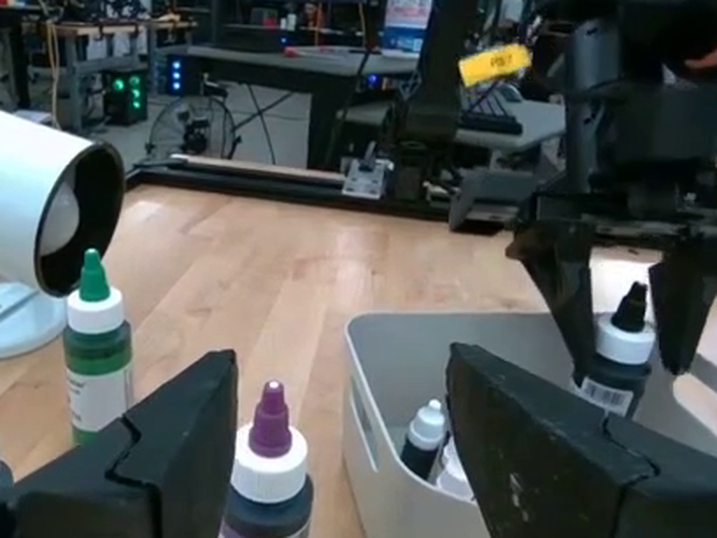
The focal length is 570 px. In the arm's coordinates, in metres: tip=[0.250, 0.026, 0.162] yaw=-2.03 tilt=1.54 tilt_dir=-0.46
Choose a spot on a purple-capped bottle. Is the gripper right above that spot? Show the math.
Purple-capped bottle: at (267, 500)
Going straight down, the gripper lands: below the image
Gap right in the image: about -0.010 m
Gap up in the image: about 0.051 m
Image right, in the arm's axes = (cos(yaw), sin(yaw)) = (cos(-2.03), sin(-2.03)) = (-0.443, -0.896)
Image up, in the arm's axes = (-sin(yaw), cos(yaw)) = (0.896, -0.443)
Move = gap right * image right + gap up * image up = -0.010 * (-0.443, -0.896) + 0.051 * (0.896, -0.443) = (0.050, -0.014) m
Goal = tip + move = (0.250, 0.026) + (0.050, -0.014) = (0.300, 0.012) m
Length of the move = sqrt(0.050^2 + (-0.014)^2) = 0.052 m
Lined up (within 0.02 m)? 0.052 >= 0.02, so no
